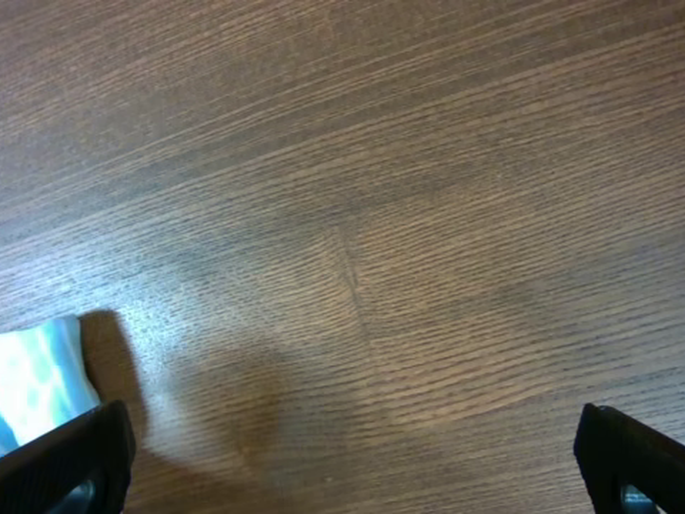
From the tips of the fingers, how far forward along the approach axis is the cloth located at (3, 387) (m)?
approximately 0.122 m
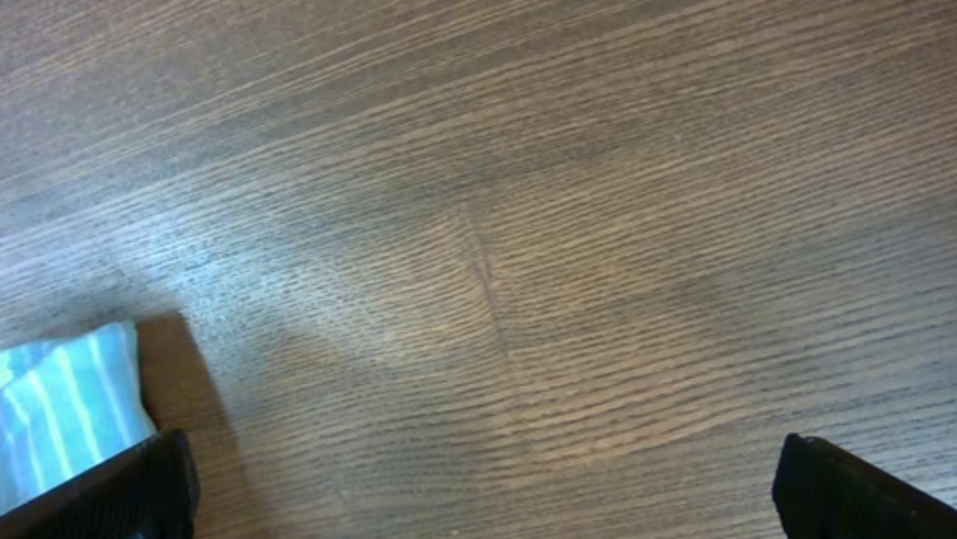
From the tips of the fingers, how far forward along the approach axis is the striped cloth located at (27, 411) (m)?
approximately 0.121 m
